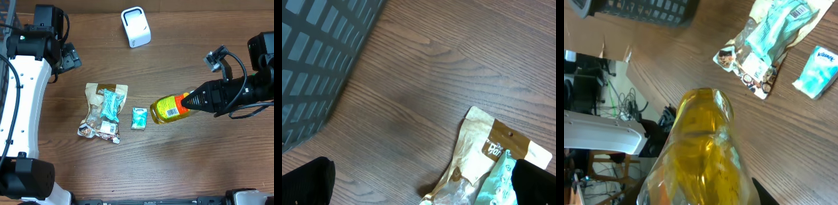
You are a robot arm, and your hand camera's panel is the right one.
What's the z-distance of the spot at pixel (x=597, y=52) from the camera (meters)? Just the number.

0.888

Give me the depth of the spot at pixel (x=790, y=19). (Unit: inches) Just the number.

14.5

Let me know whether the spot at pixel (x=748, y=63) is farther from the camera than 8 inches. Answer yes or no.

yes

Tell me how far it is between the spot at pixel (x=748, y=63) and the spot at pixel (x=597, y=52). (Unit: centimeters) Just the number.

69.5

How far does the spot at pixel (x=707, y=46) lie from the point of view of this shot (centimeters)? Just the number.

59.1

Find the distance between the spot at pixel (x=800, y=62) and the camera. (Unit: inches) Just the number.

15.5

